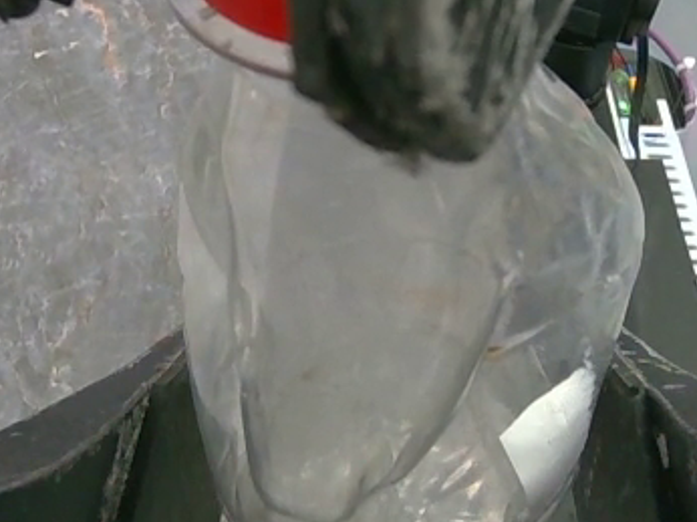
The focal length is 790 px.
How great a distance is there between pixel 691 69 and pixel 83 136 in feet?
1.448

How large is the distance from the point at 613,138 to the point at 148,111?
1.048ft

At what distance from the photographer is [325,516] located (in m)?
0.083

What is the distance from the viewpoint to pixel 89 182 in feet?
1.675

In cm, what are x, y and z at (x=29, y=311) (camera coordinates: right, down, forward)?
(-17.8, 2.8, 45.9)

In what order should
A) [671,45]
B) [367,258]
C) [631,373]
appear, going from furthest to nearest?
[671,45] > [631,373] > [367,258]

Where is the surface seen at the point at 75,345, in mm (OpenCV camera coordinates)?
(-148, 46, 446)

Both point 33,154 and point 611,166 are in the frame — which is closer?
point 611,166

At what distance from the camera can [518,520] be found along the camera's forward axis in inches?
3.90

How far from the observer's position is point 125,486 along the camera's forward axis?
0.300 ft

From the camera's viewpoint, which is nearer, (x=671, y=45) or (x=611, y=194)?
(x=611, y=194)

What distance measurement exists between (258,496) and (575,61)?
0.470 meters

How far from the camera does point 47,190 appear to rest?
1.660ft

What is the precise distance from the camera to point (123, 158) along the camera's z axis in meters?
0.522

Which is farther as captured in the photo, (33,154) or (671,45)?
(671,45)

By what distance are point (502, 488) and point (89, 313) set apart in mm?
399

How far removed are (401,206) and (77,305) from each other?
41.5cm

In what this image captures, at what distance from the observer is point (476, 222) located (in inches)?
3.21

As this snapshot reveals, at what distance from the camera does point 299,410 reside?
0.267ft

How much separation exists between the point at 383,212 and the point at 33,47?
571 millimetres

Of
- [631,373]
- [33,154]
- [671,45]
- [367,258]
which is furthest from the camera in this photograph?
[671,45]

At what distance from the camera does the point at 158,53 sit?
0.577m

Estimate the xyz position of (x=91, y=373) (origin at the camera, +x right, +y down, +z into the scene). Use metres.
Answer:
(-0.137, 0.060, 0.437)
